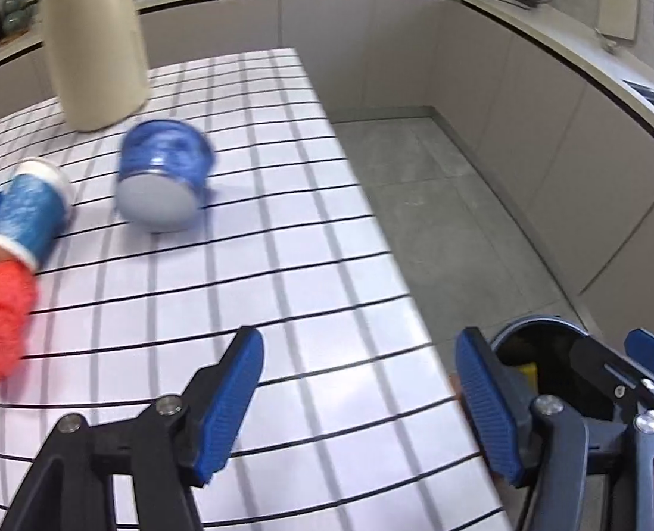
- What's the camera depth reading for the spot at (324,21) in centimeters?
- 136.6 centimeters.
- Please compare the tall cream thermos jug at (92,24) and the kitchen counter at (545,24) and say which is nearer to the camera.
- The tall cream thermos jug.
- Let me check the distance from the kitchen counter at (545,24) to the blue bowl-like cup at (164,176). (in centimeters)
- 163.5 centimeters.
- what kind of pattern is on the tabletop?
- it has a grid of dark and grey lines on white.
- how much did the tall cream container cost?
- i can't tell its price from the photo.
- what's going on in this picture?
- gripper jaws with blue pads are near a white table holding a tall cream container, two blue and white cup-like items and something red, with plain grey cabinets around the room.
